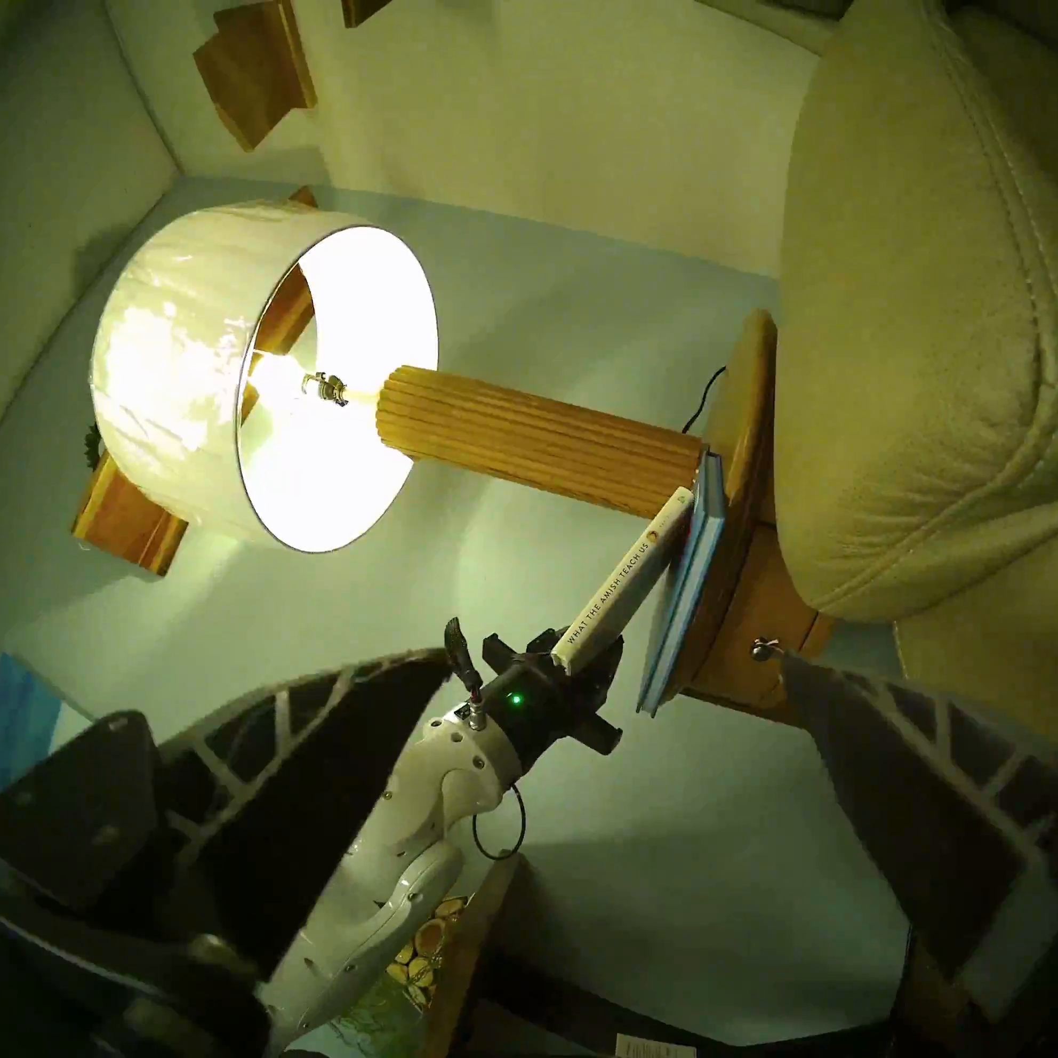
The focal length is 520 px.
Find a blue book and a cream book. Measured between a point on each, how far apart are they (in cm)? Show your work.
Blue book: pixel (682, 585), depth ≈ 41.1 cm
Cream book: pixel (611, 608), depth ≈ 42.2 cm
Gap across the image ≈ 6.0 cm
Depth gap = 42.2 - 41.1 = 1.1 cm
Total distance = √(gap across the image² + depth gap²) = √(6.0² + 1.1²) = 6.1 cm
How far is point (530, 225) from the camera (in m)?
1.338
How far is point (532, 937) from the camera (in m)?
0.747
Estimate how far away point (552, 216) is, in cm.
131.5
